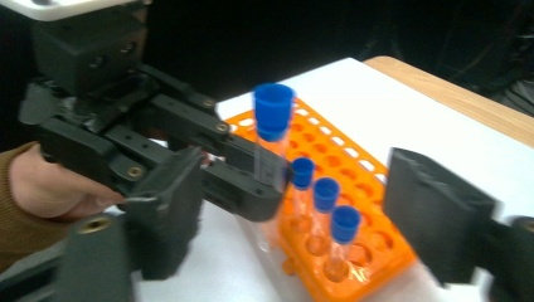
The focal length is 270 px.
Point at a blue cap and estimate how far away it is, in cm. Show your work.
Position in the image: (273, 95)
Edges: (273, 83), (273, 140)
Apparent span = 140 - 83 = 57 px
Actual span ≈ 2.3 cm
Distance = focal length × actual span / apparent span = 270 × 2.3 / 57 = 10.9 cm
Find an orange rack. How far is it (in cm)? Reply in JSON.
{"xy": [380, 254], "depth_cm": 20.3}
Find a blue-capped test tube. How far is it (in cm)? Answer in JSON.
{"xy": [325, 185], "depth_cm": 16.5}
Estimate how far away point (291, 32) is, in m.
1.214
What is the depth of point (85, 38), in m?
0.128
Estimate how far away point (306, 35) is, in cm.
128.3
